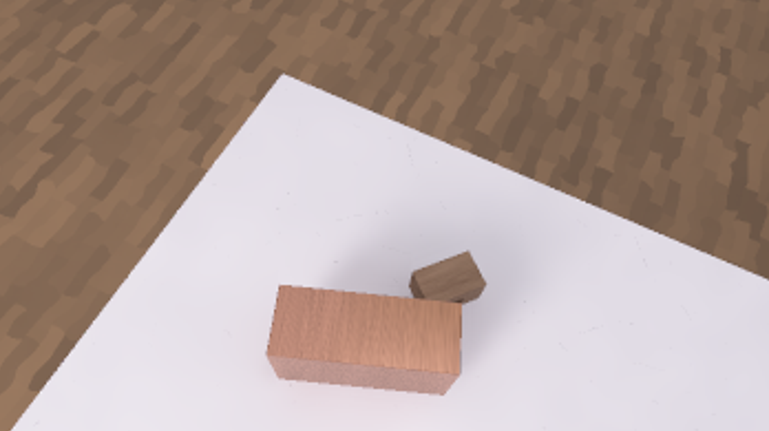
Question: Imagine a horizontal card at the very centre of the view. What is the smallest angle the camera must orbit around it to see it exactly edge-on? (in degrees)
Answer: 61

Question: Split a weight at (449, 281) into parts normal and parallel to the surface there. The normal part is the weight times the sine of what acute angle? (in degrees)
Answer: 90

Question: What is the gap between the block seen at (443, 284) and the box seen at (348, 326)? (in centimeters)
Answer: 1.3

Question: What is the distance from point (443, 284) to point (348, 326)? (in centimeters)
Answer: 13.2

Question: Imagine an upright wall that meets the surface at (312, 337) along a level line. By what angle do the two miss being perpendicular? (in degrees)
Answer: 0

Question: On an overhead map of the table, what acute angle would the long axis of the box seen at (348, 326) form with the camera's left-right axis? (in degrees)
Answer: 5

